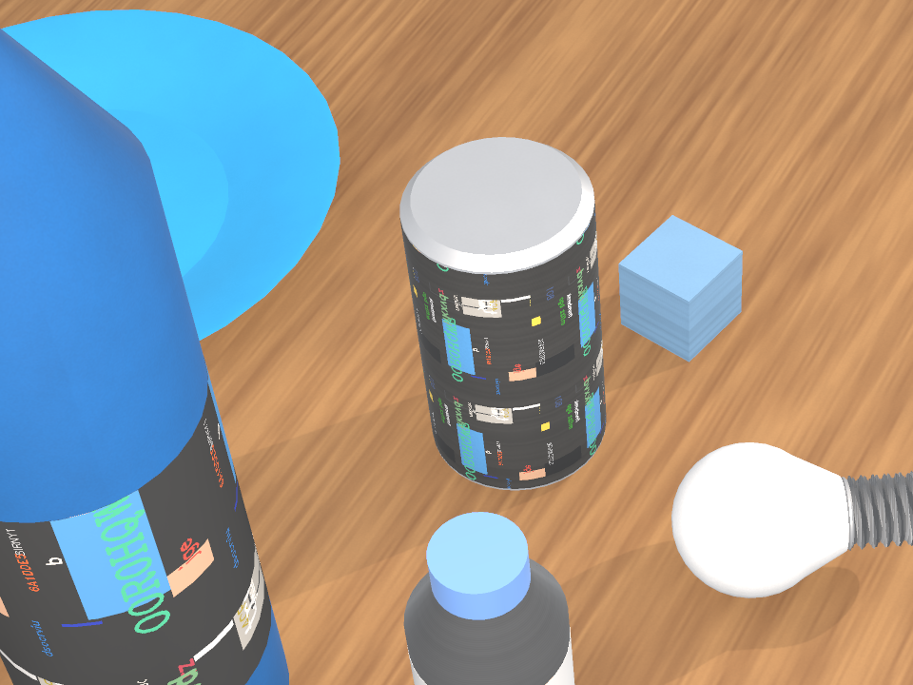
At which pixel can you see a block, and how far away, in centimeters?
(680,287), 74.4 centimeters

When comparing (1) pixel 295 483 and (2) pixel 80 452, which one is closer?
(2) pixel 80 452

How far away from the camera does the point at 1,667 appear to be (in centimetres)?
69.5

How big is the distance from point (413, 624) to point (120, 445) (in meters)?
0.118

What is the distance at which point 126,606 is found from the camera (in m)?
0.571

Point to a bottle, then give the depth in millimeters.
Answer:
(487, 610), 573 millimeters

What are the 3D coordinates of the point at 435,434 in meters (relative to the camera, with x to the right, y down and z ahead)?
(-0.008, 0.034, 0.734)

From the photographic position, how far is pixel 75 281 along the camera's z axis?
486 millimetres

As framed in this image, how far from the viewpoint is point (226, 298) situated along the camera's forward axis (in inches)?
30.98

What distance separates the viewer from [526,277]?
64.3 cm

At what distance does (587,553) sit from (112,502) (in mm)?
221

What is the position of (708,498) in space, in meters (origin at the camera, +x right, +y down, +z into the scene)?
(0.084, 0.052, 0.657)

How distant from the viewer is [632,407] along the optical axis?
2.462 ft

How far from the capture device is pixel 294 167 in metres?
0.840

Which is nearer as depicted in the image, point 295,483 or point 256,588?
point 256,588

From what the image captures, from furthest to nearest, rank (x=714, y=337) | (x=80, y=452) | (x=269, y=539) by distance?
(x=714, y=337) > (x=269, y=539) > (x=80, y=452)

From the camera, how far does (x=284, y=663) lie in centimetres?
67.3

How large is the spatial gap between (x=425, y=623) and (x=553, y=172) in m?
0.166

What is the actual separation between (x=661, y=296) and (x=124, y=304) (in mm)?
296
